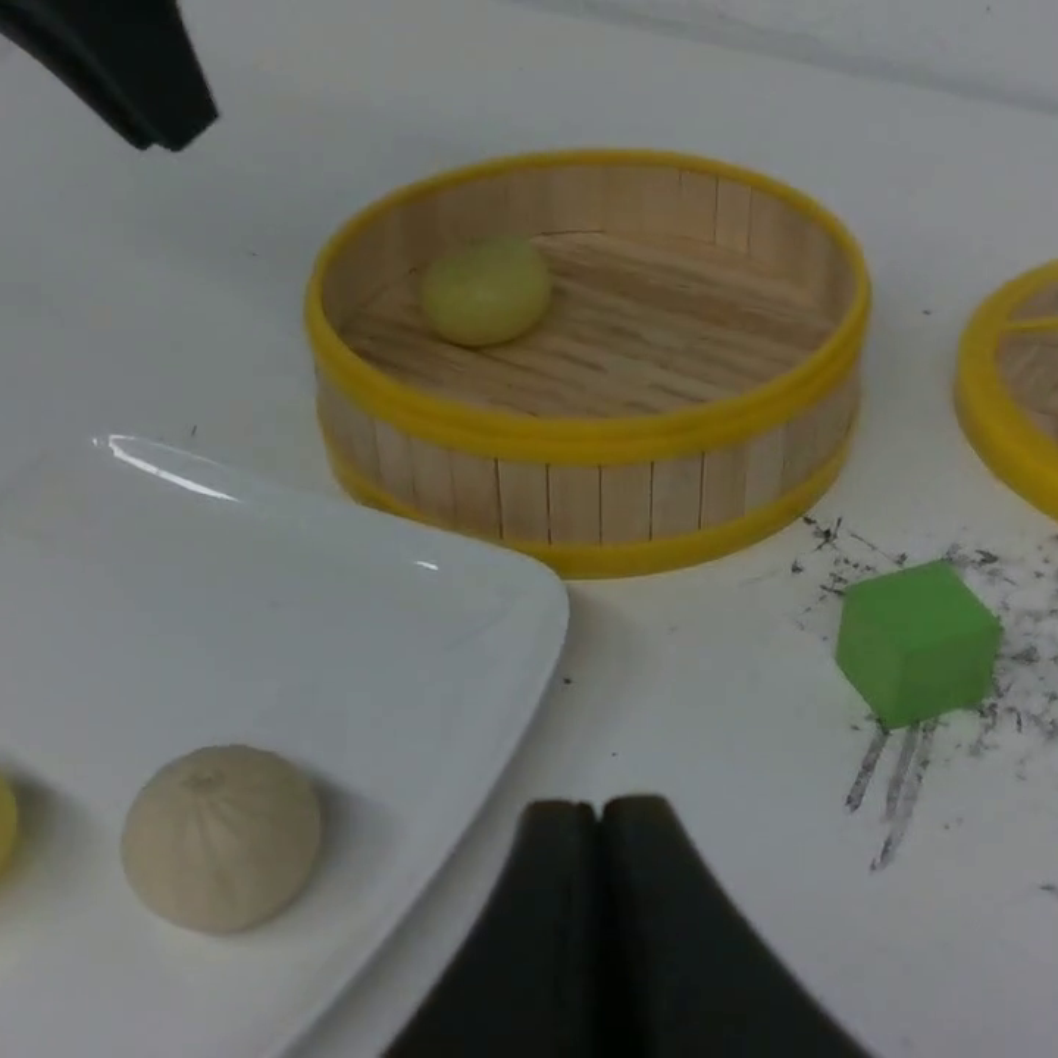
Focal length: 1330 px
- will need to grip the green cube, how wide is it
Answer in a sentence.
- I'd say 2 inches.
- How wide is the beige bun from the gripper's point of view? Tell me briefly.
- Around 2 inches, I'd say.
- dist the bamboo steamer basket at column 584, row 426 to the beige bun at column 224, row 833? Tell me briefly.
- About 7 inches, straight-line.
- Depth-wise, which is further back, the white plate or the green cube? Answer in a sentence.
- It would be the white plate.
